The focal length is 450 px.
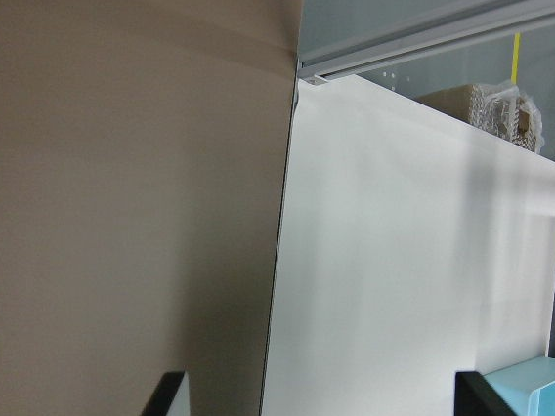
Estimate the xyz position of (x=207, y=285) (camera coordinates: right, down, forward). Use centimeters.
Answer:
(-7.1, 7.9, 45.9)

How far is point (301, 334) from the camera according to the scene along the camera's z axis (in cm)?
55.5

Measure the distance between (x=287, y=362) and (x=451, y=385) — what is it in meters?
0.379

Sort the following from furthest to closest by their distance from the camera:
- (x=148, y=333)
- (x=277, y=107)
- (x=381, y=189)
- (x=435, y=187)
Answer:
(x=435, y=187)
(x=381, y=189)
(x=277, y=107)
(x=148, y=333)

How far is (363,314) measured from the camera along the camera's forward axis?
2.060 feet

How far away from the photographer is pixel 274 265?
51.4 cm

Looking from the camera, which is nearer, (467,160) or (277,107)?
(277,107)

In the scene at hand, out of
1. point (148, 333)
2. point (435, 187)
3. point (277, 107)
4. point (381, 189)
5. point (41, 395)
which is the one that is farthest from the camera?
point (435, 187)

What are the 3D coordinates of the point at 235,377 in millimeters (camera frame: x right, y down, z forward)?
(-45, 182, 483)

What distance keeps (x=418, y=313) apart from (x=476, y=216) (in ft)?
0.803

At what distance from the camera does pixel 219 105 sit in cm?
46.8

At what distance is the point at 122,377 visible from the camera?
0.405 metres

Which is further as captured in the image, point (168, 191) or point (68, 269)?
point (168, 191)

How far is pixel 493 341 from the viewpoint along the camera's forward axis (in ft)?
2.811

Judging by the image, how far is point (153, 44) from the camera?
1.397ft

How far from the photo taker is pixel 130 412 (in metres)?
0.409

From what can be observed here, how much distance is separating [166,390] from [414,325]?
638 millimetres

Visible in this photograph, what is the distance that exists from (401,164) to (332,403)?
0.360 meters

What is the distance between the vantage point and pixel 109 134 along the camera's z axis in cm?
40.0

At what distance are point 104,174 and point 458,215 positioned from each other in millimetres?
619

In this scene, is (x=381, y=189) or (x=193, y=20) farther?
(x=381, y=189)

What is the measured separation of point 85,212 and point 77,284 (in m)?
0.061

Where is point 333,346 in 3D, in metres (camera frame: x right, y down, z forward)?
(0.074, 0.182, 0.589)
